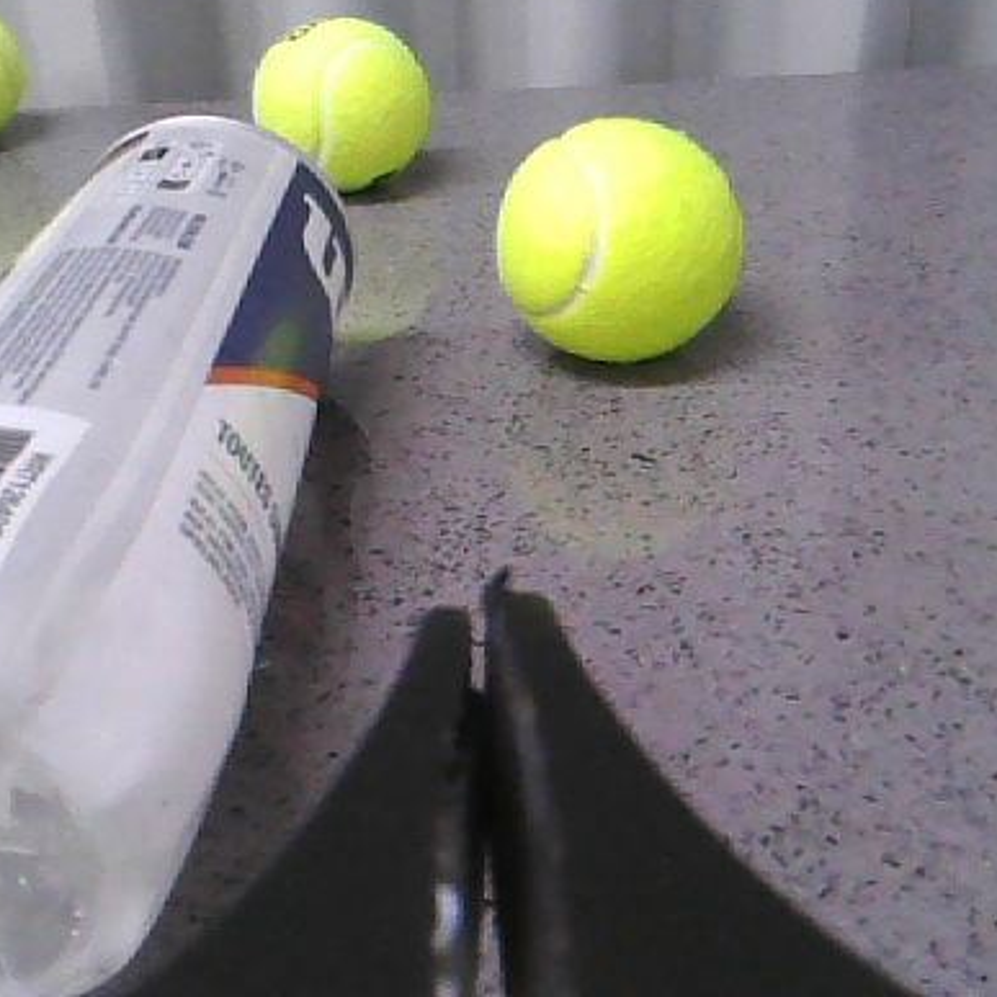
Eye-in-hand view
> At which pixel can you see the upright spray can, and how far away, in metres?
I don't see the upright spray can anywhere in the frame.
